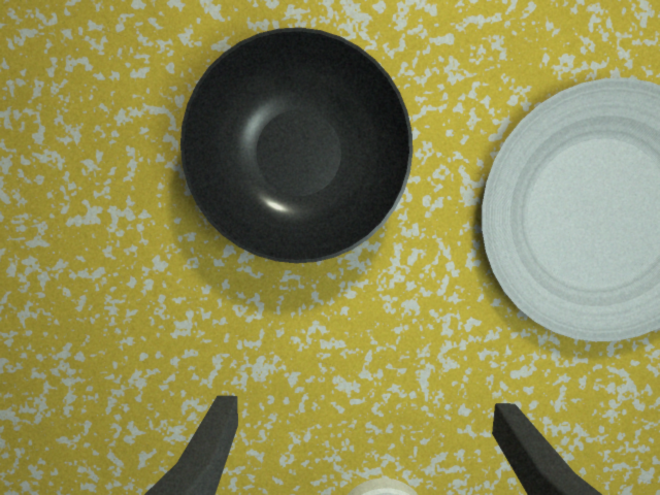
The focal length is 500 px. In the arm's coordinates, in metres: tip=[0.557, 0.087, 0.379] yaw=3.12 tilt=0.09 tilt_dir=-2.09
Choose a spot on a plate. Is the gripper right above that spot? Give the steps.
Plate: at (581, 211)
Spot straight below the gripper: (322, 255)
Offset right in the image ≈ 0.242 m
Offset up in the image ≈ 0.048 m
Image right, in the arm's axes = (cos(yaw), sin(yaw)) = (cos(3.12), sin(3.12)) = (-1.000, 0.022)
Image up, in the arm's axes = (-sin(yaw), cos(yaw)) = (-0.022, -1.000)
Move = offset right * image right + offset up * image up = 0.242 * (-1.000, 0.022) + 0.048 * (-0.022, -1.000) = (-0.243, -0.043) m
Target = tip + move = (0.557, 0.087) + (-0.243, -0.043) = (0.314, 0.044) m
Distance to move = sqrt((-0.243)^2 + (-0.043)^2) = 0.247 m
Lined up (within 0.02 m)? 0.247 >= 0.02, so no
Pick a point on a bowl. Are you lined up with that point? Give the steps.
Bowl: at (296, 144)
Spot straight below the gripper: (322, 255)
Offset right in the image ≈ -0.027 m
Offset up in the image ≈ 0.101 m
Image right, in the arm's axes = (cos(yaw), sin(yaw)) = (cos(3.12), sin(3.12)) = (-1.000, 0.022)
Image up, in the arm's axes = (-sin(yaw), cos(yaw)) = (-0.022, -1.000)
Move = offset right * image right + offset up * image up = -0.027 * (-1.000, 0.022) + 0.101 * (-0.022, -1.000) = (0.025, -0.102) m
Target = tip + move = (0.557, 0.087) + (0.025, -0.102) = (0.582, -0.015) m
Distance to move = sqrt(0.025^2 + (-0.102)^2) = 0.105 m
Lined up (within 0.02 m)? 0.105 >= 0.02, so no
